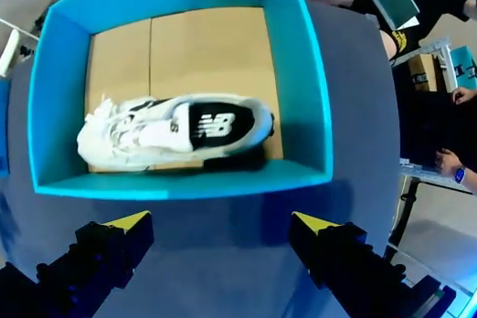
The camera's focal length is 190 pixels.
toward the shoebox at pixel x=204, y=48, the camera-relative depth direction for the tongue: farther
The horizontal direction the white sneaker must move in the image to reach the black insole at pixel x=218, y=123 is right.
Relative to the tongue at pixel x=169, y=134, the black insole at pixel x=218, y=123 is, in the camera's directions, 51 millimetres to the right, 17 millimetres up and 56 millimetres forward.
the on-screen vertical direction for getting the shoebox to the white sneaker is down
